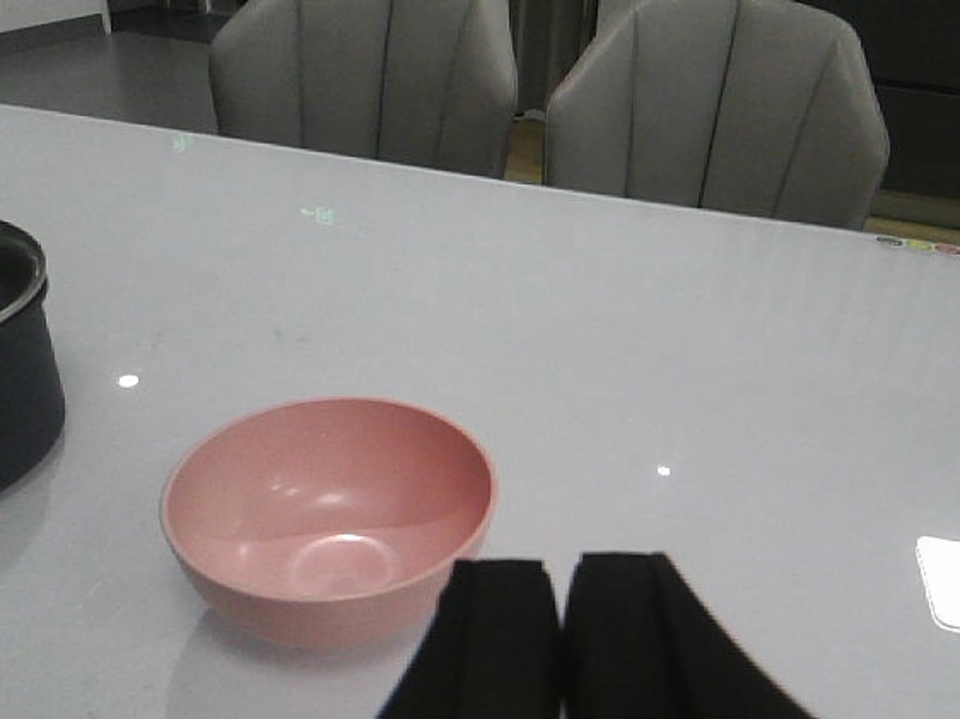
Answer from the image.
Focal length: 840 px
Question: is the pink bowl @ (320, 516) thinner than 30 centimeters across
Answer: Yes.

